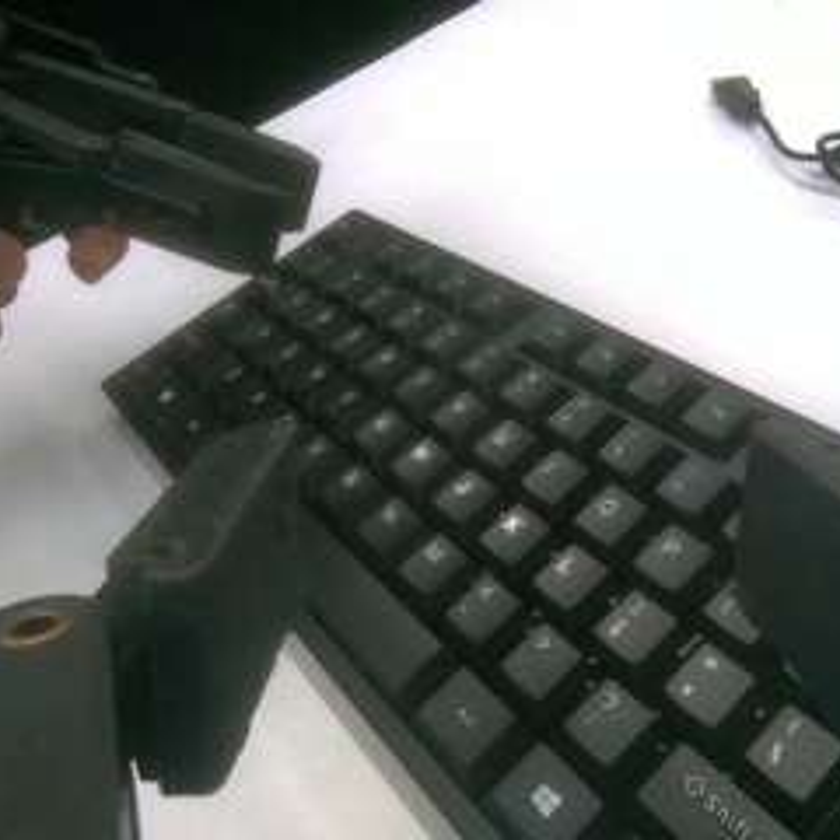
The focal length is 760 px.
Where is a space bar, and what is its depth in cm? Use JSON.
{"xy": [393, 649], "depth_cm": 17.5}
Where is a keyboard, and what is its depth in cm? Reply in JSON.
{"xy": [526, 628], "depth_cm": 17.3}
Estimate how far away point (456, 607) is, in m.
0.177
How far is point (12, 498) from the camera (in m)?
0.276
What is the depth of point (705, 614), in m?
0.161
